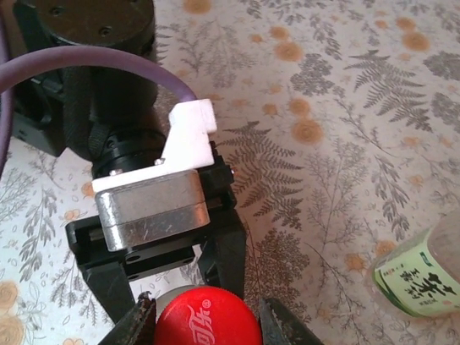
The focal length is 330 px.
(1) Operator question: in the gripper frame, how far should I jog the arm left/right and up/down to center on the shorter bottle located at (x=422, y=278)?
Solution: right by 167 millimetres, down by 90 millimetres
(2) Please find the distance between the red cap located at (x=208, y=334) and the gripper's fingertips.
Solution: 10 millimetres
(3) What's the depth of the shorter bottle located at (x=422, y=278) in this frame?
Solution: 249 millimetres
